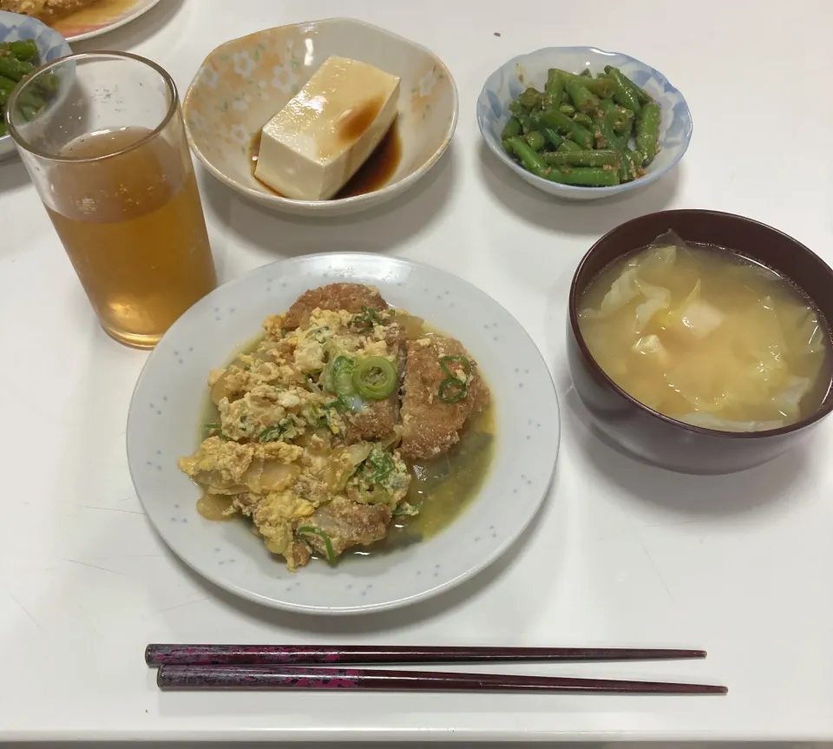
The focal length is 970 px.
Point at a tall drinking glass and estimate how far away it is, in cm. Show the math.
Position in the image: (118, 187)
Endpoints: (74, 55), (165, 328)
Size in pixels = √((165 - 74)² + (328 - 55)²) = 288 px
True size ≈ 12.7 cm
Distance from the camera = focal length × true size / size in pixels = 970 × 12.7 / 288 = 42.8 cm
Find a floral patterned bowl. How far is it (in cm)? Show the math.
Position in the image: (282, 73)
Endpoints: (183, 107), (456, 99)
Size in pixels = √((456 - 183)² + (107 - 99)²) = 273 px
True size ≈ 15.5 cm
Distance from the camera = focal length × true size / size in pixels = 970 × 15.5 / 273 = 55.1 cm
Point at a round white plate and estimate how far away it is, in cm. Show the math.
Position in the image: (352, 576)
Endpoints: (130, 444), (557, 430)
Size in pixels = √((557 - 130)² + (444 - 430)²) = 427 px
True size ≈ 18.3 cm
Distance from the camera = focal length × true size / size in pixels = 970 × 18.3 / 427 = 41.6 cm
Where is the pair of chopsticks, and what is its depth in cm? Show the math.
Position in the image: (336, 675)
Endpoints: (145, 658), (722, 688)
Size in pixels = √((722 - 145)² + (688 - 658)²) = 578 px
True size ≈ 22.5 cm
Distance from the camera = focal length × true size / size in pixels = 970 × 22.5 / 578 = 37.8 cm
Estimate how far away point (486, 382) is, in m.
0.44
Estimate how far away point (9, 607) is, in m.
0.40
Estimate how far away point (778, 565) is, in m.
0.41
